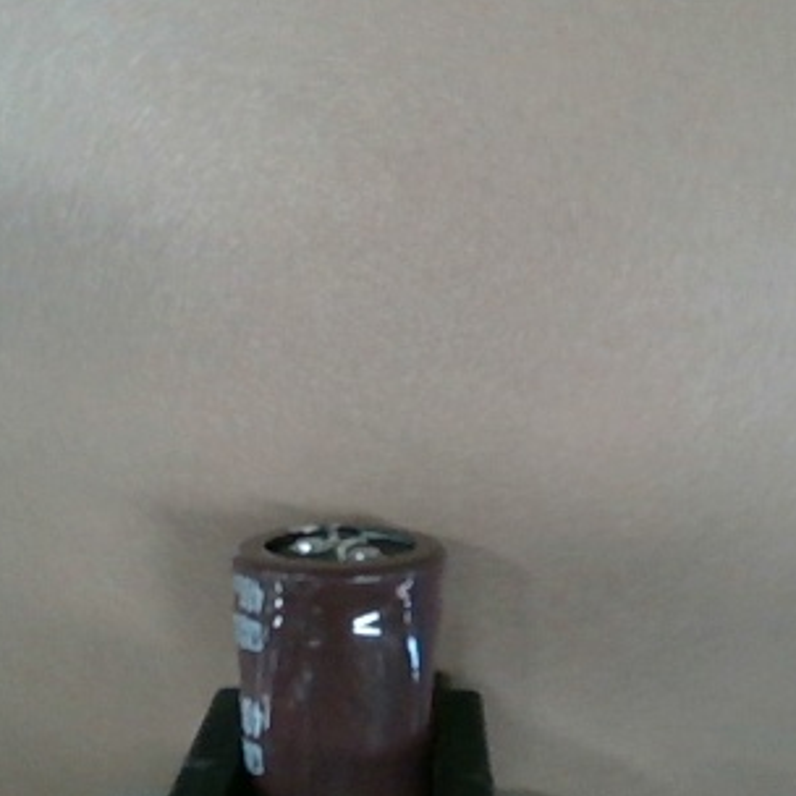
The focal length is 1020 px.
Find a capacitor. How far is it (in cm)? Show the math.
Position in the image: (339, 744)
Endpoints: (244, 768), (428, 768)
Size in the image = 428 − 244 = 184 px
True size ≈ 2.4 cm
Distance = focal length × true size / size in the image = 1020 × 2.4 / 184 = 13.3 cm
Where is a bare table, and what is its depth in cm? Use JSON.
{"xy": [401, 155], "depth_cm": 15.6}
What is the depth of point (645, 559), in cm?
16.1
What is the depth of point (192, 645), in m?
0.16
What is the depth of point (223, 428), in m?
0.16
